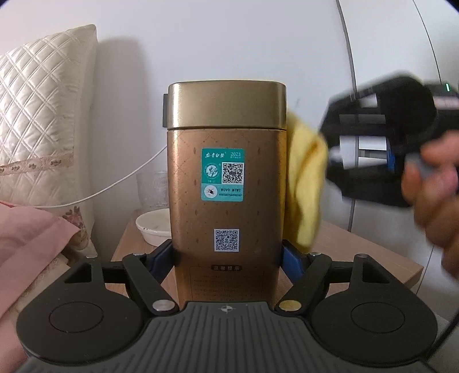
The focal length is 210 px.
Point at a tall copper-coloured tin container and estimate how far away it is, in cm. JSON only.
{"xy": [227, 134], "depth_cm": 10.2}
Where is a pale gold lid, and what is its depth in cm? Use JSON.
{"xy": [231, 104], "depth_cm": 9.9}
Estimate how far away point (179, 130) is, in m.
0.102
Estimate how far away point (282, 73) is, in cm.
62.9
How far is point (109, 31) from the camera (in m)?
0.412
